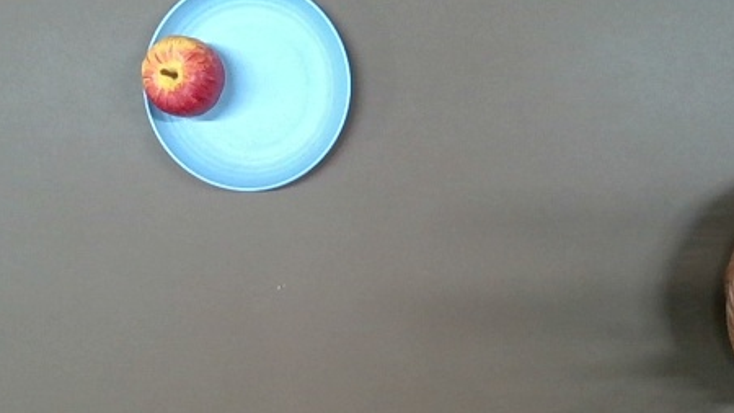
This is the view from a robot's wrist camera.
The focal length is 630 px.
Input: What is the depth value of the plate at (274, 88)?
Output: about 24.3 inches
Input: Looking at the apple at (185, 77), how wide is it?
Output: about 2.9 inches
